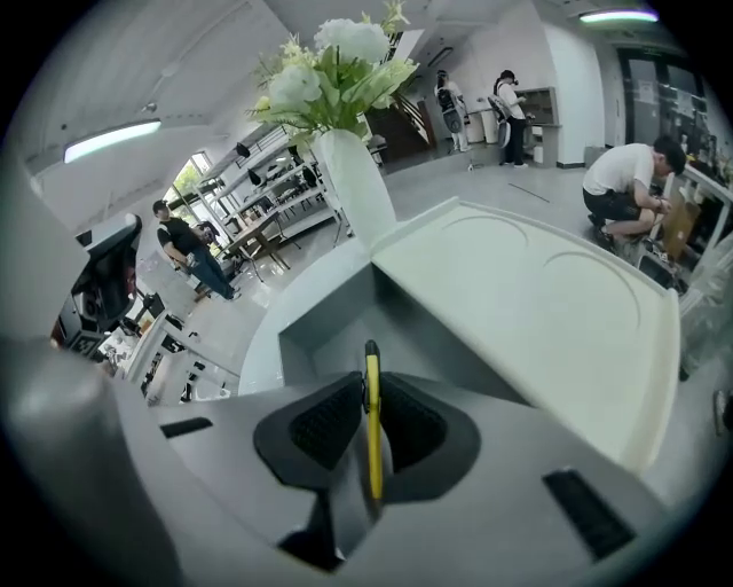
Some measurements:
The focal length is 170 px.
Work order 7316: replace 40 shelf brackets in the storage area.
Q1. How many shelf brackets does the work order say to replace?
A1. The work order says to replace 40 shelf brackets.

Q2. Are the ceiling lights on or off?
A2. They are on.

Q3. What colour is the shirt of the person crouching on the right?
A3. White

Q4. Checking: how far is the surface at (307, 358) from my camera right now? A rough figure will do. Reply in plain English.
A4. Maybe 192 mm.

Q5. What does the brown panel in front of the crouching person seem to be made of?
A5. It seems to be made of cardboard.

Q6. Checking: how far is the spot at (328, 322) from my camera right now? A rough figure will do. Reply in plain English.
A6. 198 mm.

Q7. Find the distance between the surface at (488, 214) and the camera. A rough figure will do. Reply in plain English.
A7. Close to 161 mm.

